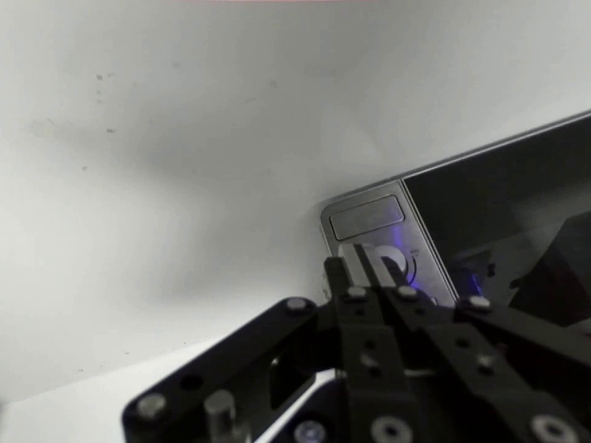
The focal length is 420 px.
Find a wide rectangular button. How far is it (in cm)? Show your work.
Pixel: (368, 216)
Edges: (332, 228), (400, 207)
Size in pixels = sqrt((400 - 332)^2 + (228 - 207)^2) = 71 px
Real size ≈ 5.9 cm
Depth = focal length * real size / size in pixels = 420 * 5.9 / 71 = 34.9 cm
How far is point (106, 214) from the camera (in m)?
0.34
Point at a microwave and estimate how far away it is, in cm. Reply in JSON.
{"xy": [532, 203], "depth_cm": 33.3}
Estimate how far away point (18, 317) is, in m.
0.45
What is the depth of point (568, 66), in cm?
31.1
